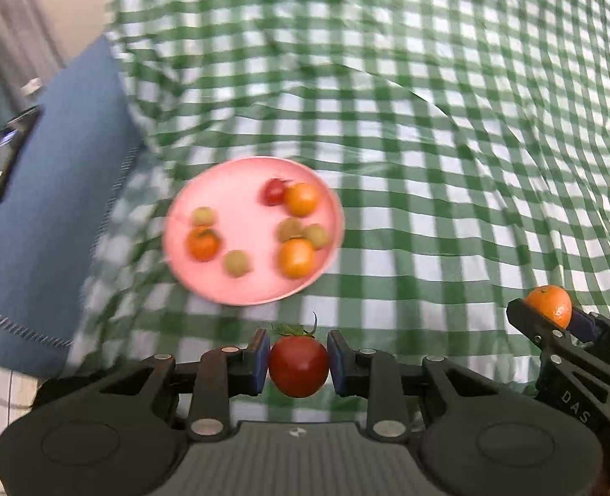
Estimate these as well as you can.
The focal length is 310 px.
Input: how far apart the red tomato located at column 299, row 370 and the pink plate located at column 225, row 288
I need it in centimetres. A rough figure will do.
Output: It's about 20 cm.
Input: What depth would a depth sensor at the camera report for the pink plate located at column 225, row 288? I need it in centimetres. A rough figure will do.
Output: The depth is 31 cm.
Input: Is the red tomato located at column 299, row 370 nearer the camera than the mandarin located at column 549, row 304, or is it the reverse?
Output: The red tomato is closer to the camera.
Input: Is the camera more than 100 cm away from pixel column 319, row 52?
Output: No.
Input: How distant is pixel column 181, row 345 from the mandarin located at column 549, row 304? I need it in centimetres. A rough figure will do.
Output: 32 cm or so.
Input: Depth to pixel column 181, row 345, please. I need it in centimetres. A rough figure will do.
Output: About 28 cm from the camera.
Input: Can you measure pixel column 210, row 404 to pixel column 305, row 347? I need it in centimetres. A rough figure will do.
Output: Looks like 7 cm.
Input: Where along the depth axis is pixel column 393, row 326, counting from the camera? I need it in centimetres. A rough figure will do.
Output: 30 cm, roughly.
